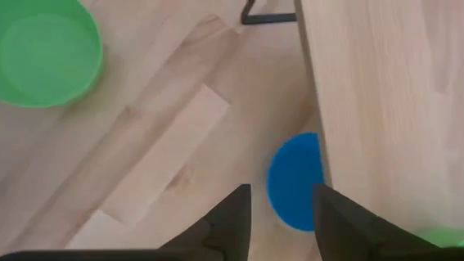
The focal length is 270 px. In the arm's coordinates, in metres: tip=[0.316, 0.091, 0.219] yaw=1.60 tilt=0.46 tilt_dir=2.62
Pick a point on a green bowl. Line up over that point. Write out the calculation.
Green bowl: at (50, 41)
Going straight down, the gripper lands at: (220, 168)
Offset right in the image ≈ -0.185 m
Offset up in the image ≈ 0.136 m
Image right, in the arm's axes = (cos(yaw), sin(yaw)) = (cos(1.60), sin(1.60)) = (-0.029, 1.000)
Image up, in the arm's axes = (-sin(yaw), cos(yaw)) = (-1.000, -0.029)
Move = offset right × image right + offset up × image up = -0.185 × (-0.029, 1.000) + 0.136 × (-1.000, -0.029) = (-0.131, -0.189) m
Goal = tip + move = (0.316, 0.091) + (-0.131, -0.189) = (0.185, -0.098) m
Distance to move = √((-0.131)² + (-0.189)²) = 0.230 m
Lined up before the move (within 0.02 m)? 0.230 ≥ 0.02, so no
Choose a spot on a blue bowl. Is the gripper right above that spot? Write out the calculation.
Blue bowl: at (295, 174)
Going straight down, the gripper lands at: (220, 168)
Offset right in the image ≈ 0.100 m
Offset up in the image ≈ -0.010 m
Image right, in the arm's axes = (cos(yaw), sin(yaw)) = (cos(1.60), sin(1.60)) = (-0.029, 1.000)
Image up, in the arm's axes = (-sin(yaw), cos(yaw)) = (-1.000, -0.029)
Move = offset right × image right + offset up × image up = 0.100 × (-0.029, 1.000) + (-0.010) × (-1.000, -0.029) = (0.007, 0.100) m
Goal = tip + move = (0.316, 0.091) + (0.007, 0.100) = (0.323, 0.191) m
Distance to move = √(0.007² + 0.100²) = 0.100 m
Lined up (within 0.02 m)? 0.100 ≥ 0.02, so no
